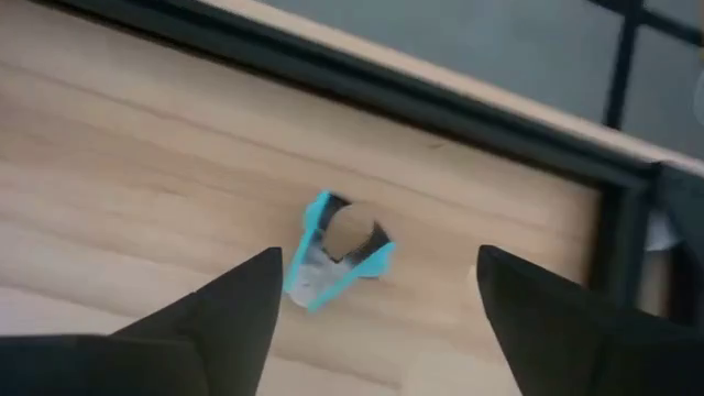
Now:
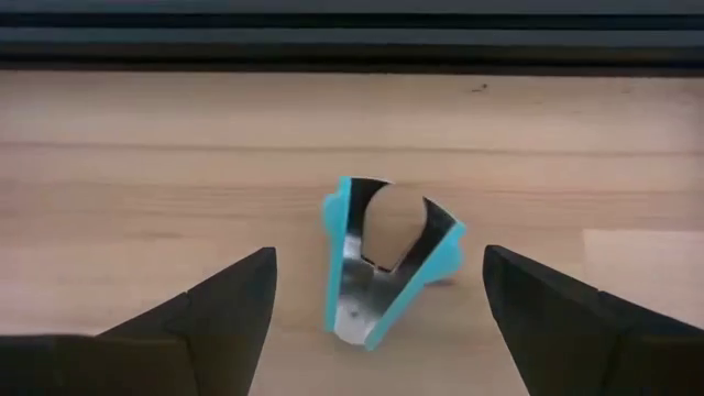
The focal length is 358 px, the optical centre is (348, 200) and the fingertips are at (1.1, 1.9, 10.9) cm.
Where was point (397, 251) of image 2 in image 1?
[346, 249]
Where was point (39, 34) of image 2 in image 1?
out of view
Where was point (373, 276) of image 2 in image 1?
[325, 263]
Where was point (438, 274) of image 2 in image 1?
[368, 272]
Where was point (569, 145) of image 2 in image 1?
[480, 205]
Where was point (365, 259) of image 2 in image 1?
[323, 249]
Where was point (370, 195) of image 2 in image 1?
[338, 208]
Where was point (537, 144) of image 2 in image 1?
[460, 198]
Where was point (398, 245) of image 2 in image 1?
[348, 245]
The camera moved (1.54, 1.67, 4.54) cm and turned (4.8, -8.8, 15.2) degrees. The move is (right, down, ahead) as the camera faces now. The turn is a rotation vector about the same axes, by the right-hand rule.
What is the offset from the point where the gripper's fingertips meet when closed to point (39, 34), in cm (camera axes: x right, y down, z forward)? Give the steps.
Same point in image 1: out of view, so can't triangulate
Estimated depth ≈ 14.7 cm
Right of the camera ≈ -12.9 cm
Down from the camera ≈ -6.9 cm
Offset = (right, down, depth) - fingertips = (-12.9, -6.9, 14.7) - (1.1, 1.9, 10.9) = (-14.0, -8.8, 3.8) cm
Is that point where the fingertips would close? no
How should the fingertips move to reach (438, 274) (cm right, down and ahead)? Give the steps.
Same point in image 1: (368, 272)
Lens distortion: small
Corrected for the turn = (368, 272) rotated by (-4.8, 8.8, -15.2) degrees = (448, 290)
Disparity in y = 290 - 274 = 16 px
Pixels from centre = 290 - 200 = 90 px
Depth = (focal length × move down - pixels from centre × move ahead) / disparity = (358 × 1.67 - 90 × 4.54) / 16 = (597.86 - 408.6) / 16 = 189.26 / 16 = 11.8 cm
Right of the camera = (x - centre x) × depth / focal length = (438 - 348) × 11.8 / 358 = 3.0 cm
Down from the camera = (y - centre y) × depth / focal length = (274 - 200) × 11.8 / 358 = 2.4 cm
Offset = (right, down, depth) - fingertips = (3.0, 2.4, 11.8) - (1.1, 1.9, 10.9) = (1.9, 0.5, 0.9) cm
Is that point where the fingertips would close? maybe
